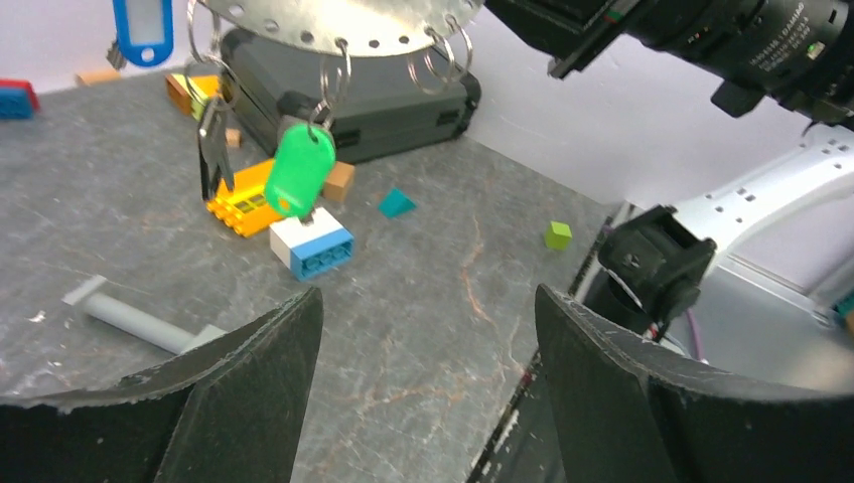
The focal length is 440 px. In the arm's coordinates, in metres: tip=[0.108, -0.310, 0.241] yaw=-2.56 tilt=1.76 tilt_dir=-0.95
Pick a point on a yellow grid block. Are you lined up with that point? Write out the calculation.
Yellow grid block: at (237, 206)
Going straight down, the gripper lands: below the image
Error right in the image: about -0.174 m
Error up in the image: about 0.301 m
Image right, in the arm's axes = (cos(yaw), sin(yaw)) = (cos(-2.56), sin(-2.56)) = (-0.836, -0.549)
Image up, in the arm's axes = (-sin(yaw), cos(yaw)) = (0.549, -0.836)
Move = error right * image right + error up * image up = -0.174 * (-0.836, -0.549) + 0.301 * (0.549, -0.836) = (0.311, -0.156) m
Target = tip + move = (0.108, -0.310) + (0.311, -0.156) = (0.419, -0.466) m
Distance to move = sqrt(0.311^2 + (-0.156)^2) = 0.348 m
Lined up (within 0.02 m)? 0.348 >= 0.02, so no
